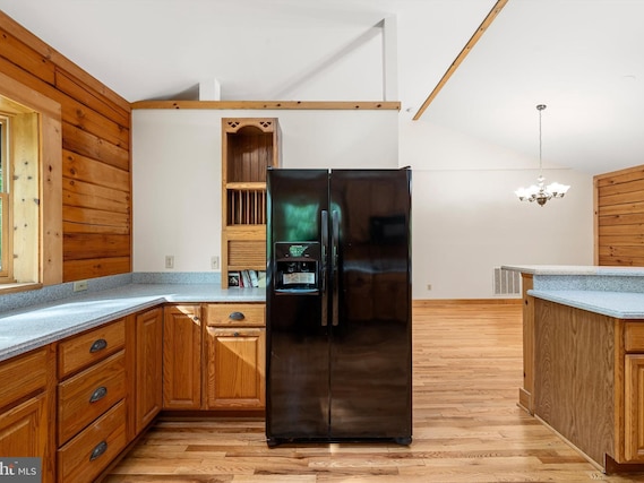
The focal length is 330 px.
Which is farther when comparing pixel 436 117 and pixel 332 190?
pixel 436 117

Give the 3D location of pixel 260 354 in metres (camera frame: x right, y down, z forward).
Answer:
(-0.41, 0.76, 2.22)

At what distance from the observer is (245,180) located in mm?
2840

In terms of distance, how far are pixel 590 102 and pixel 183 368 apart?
551cm

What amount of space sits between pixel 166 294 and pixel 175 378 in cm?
56

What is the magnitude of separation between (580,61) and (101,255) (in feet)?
16.7

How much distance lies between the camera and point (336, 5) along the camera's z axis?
7.51 feet

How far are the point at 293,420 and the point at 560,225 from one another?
667 cm

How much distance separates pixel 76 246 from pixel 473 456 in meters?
2.92

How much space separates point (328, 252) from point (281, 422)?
109 centimetres

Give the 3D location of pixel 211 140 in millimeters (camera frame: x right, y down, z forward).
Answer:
(-968, -880, 2903)

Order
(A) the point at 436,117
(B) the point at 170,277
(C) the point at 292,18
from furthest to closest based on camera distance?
(A) the point at 436,117
(B) the point at 170,277
(C) the point at 292,18

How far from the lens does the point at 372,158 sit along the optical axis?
114 inches

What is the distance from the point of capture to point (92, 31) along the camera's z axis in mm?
2111

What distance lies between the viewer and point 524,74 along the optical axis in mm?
4091

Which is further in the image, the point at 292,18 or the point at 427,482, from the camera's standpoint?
the point at 292,18

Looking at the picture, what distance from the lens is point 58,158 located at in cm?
217

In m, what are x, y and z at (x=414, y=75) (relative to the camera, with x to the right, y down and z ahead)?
(1.20, -2.15, 4.26)

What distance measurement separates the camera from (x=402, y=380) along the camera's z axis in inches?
79.7

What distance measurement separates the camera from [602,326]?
1.79 meters

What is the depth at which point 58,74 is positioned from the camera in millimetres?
2185

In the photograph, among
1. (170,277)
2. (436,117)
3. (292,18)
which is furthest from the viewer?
(436,117)

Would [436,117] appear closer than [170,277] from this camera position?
No
